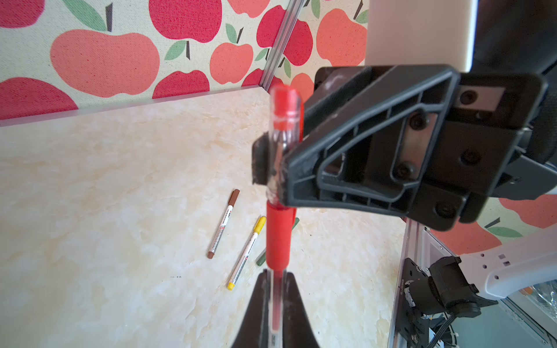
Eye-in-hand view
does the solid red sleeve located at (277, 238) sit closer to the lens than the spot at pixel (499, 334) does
Yes.
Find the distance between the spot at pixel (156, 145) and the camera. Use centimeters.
The depth is 41.7 cm.
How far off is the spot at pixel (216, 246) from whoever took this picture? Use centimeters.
33.9 cm, roughly.
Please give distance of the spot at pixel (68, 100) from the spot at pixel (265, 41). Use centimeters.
The distance is about 58.3 cm.
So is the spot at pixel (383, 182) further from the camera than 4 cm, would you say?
Yes.
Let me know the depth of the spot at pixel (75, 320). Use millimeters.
It's roughly 228 mm from the lens.
